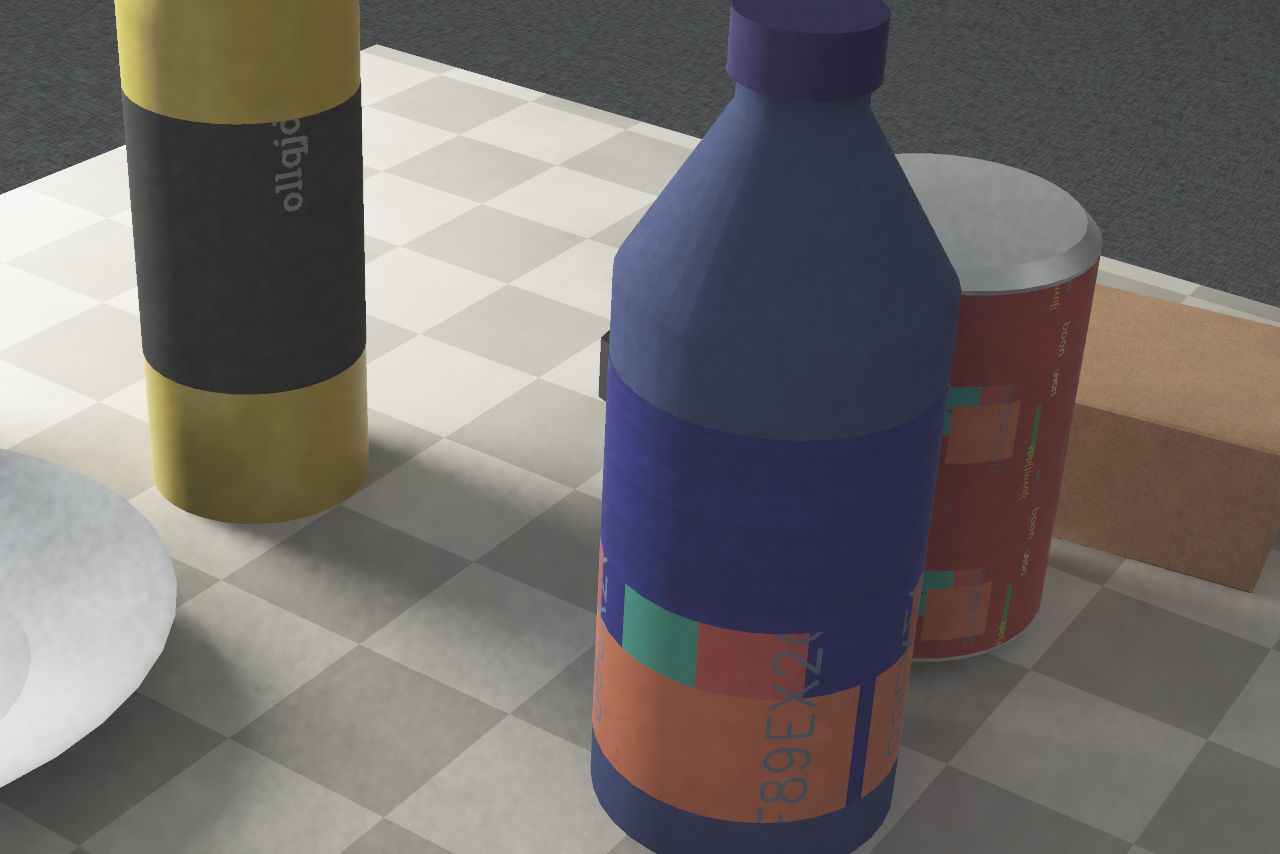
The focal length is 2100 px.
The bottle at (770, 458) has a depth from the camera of 40.1 centimeters.
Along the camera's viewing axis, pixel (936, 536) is 50.0 centimeters out.
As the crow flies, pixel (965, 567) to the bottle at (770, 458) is 12.0 centimeters.
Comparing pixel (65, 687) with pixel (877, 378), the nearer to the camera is pixel (877, 378).
